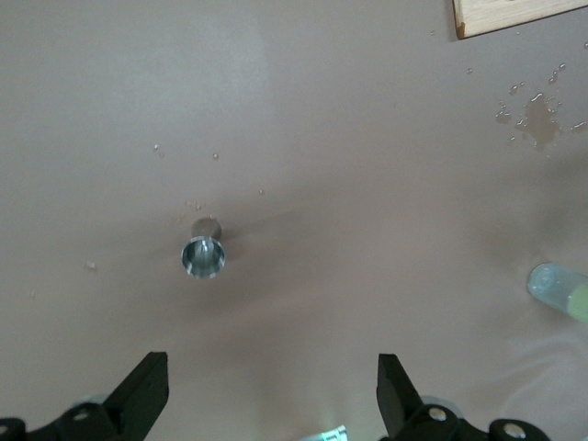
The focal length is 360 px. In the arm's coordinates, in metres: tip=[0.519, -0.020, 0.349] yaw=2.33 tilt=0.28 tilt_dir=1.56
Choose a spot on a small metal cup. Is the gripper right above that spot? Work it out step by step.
Small metal cup: pixel (203, 254)
Going straight down, the gripper lands at: (238, 200)
Error right in the picture ≈ -0.048 m
Error up in the picture ≈ -0.040 m
Picture right, in the arm's axes = (cos(yaw), sin(yaw)) = (cos(2.33), sin(2.33)) = (-0.688, 0.725)
Picture up, in the arm's axes = (-sin(yaw), cos(yaw)) = (-0.725, -0.688)
Move = error right × picture right + error up × picture up = -0.048 × (-0.688, 0.725) + (-0.040) × (-0.725, -0.688) = (0.062, -0.007) m
Target = tip + move = (0.519, -0.020) + (0.062, -0.007) = (0.581, -0.027) m
Length of the move = √(0.062² + (-0.007)²) = 0.062 m
Lined up (within 0.02 m)? 0.062 ≥ 0.02, so no
